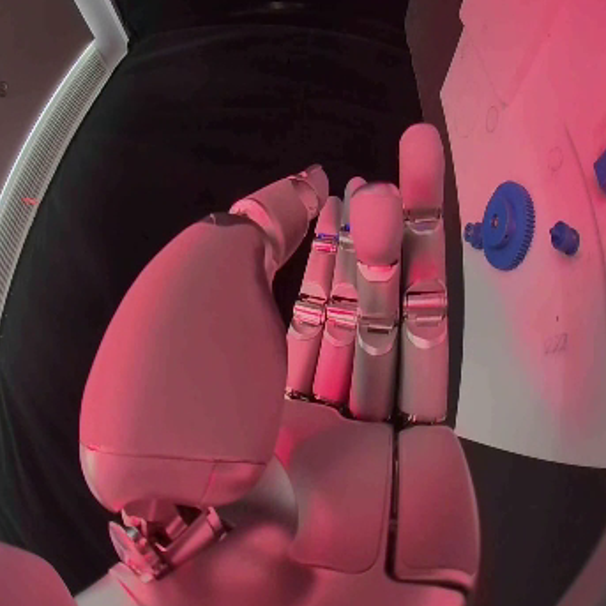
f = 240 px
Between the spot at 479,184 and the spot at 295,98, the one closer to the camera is the spot at 479,184.
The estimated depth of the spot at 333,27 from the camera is 78.3 cm.
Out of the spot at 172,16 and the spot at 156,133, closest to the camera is the spot at 156,133.
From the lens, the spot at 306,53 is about 75.6 cm away.
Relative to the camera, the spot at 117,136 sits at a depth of 74.9 cm.
